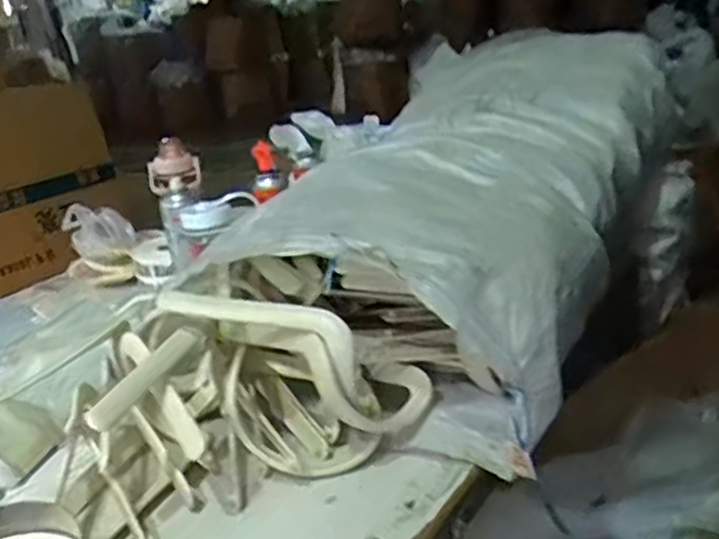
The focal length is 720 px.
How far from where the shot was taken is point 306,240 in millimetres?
683

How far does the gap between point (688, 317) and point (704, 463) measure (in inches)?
8.54

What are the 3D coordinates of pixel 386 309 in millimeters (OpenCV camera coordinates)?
(32, 48, 848)

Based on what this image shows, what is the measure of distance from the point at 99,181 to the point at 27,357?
6.200 feet

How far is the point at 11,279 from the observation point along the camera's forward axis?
2326 millimetres

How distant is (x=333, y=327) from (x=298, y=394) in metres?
0.169

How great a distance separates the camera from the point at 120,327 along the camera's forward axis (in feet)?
2.493

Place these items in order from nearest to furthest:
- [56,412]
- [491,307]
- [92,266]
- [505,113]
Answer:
[491,307] → [56,412] → [505,113] → [92,266]

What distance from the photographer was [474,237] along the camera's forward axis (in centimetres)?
70.4

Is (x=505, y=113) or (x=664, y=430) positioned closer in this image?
(x=664, y=430)

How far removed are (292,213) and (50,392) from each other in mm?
345

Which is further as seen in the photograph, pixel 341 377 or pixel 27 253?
pixel 27 253

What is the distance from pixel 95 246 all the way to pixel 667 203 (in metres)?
0.943

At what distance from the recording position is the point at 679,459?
3.016 feet

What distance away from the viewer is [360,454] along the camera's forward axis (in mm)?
694

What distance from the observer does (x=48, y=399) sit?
824 mm

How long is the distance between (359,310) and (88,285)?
0.594 meters

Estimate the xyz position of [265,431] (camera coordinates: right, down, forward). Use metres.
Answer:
(-0.094, 0.161, 0.715)

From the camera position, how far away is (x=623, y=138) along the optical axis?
1.012 meters

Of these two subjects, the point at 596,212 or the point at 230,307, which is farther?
the point at 596,212

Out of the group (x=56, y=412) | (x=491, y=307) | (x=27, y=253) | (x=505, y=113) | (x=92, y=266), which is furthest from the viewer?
(x=27, y=253)

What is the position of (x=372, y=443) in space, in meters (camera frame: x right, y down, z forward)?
(0.012, 0.169, 0.697)

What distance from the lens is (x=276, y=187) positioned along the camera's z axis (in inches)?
46.73
